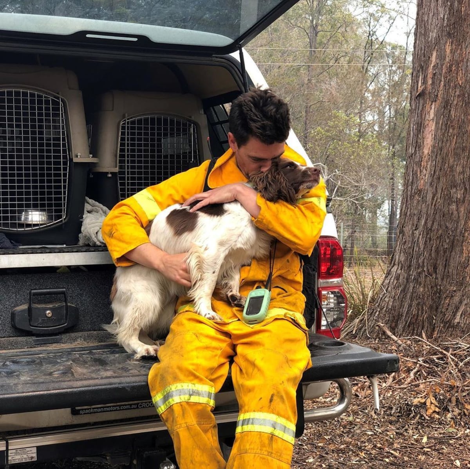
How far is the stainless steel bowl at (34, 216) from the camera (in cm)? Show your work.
Edges: (19, 216), (48, 217)
Real size ≈ 16.2 cm
Size in the image = √((48 − 19)² + (217 − 216)²) = 29 px
Focal length ≈ 620 px
Depth = focal length × real size / size in the image = 620 × 16.2 / 29 = 346.3 cm
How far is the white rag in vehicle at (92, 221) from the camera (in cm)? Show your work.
Edges: (97, 201), (90, 246)
Real size ≈ 24.4 cm
Size in the image = √((97 − 90)² + (246 − 201)²) = 46 px
Depth = focal length × real size / size in the image = 620 × 24.4 / 46 = 328.9 cm
